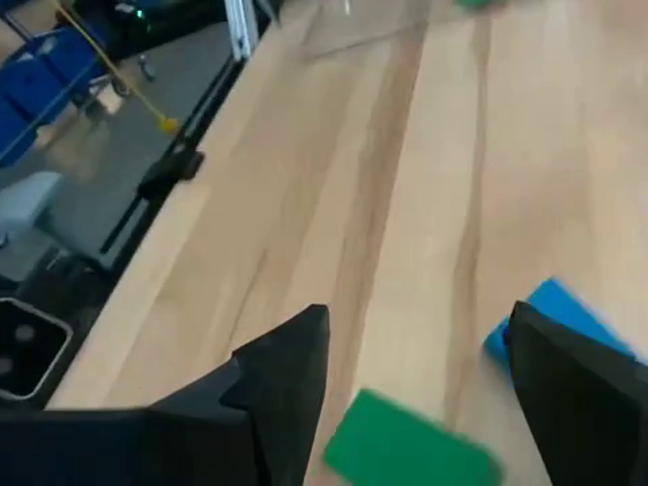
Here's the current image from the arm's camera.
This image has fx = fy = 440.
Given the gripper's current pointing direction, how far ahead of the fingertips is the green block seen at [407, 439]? 0.012 m.
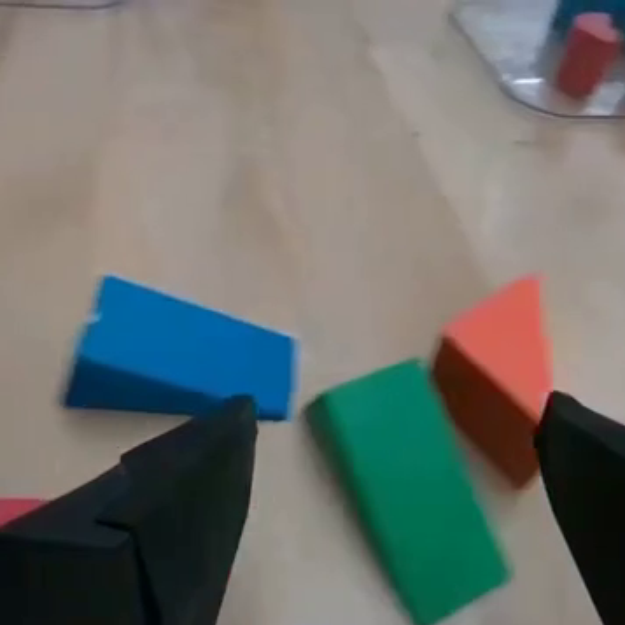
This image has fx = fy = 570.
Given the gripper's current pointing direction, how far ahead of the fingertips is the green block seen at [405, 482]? 0.019 m.
